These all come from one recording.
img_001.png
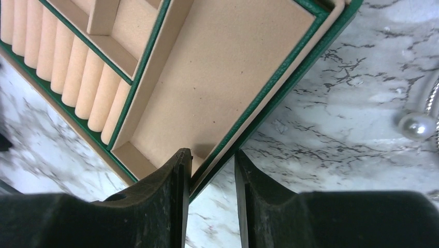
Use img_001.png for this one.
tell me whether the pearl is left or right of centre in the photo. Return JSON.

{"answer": "right"}

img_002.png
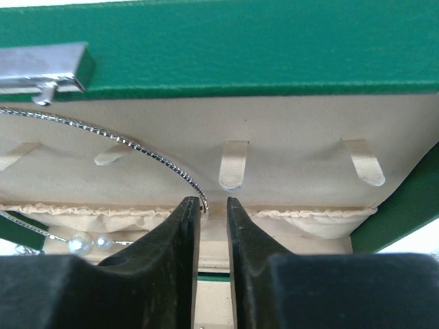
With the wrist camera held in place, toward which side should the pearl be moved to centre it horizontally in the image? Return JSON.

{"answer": "right"}

